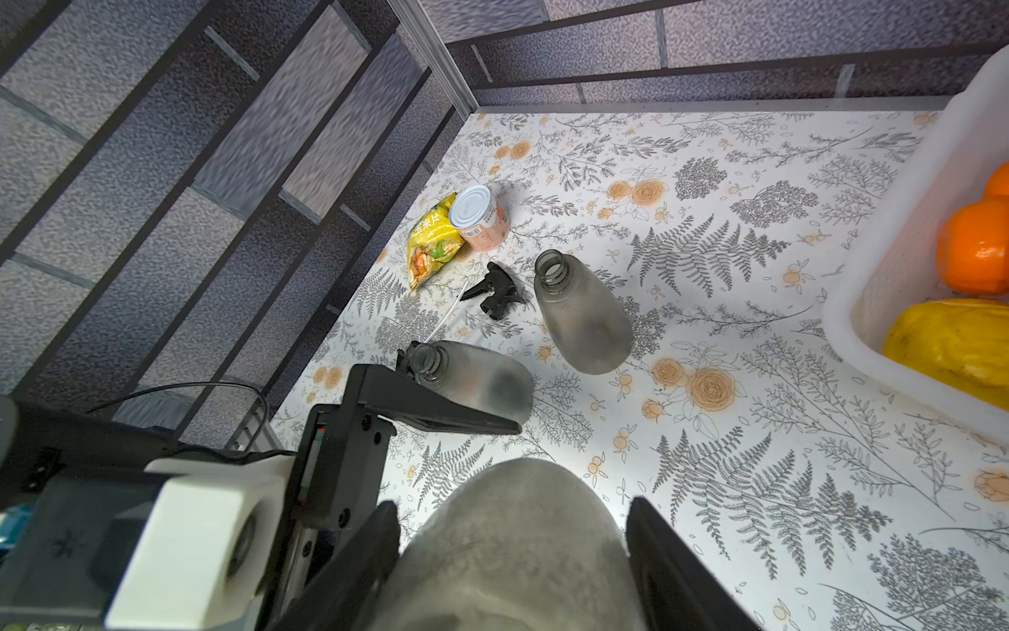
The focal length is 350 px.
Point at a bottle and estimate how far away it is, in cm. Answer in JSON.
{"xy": [586, 318], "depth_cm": 31.8}
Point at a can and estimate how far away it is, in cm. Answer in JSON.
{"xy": [478, 215], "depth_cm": 51.0}
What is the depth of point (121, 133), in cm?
45.1
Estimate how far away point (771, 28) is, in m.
0.402
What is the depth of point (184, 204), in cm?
51.4
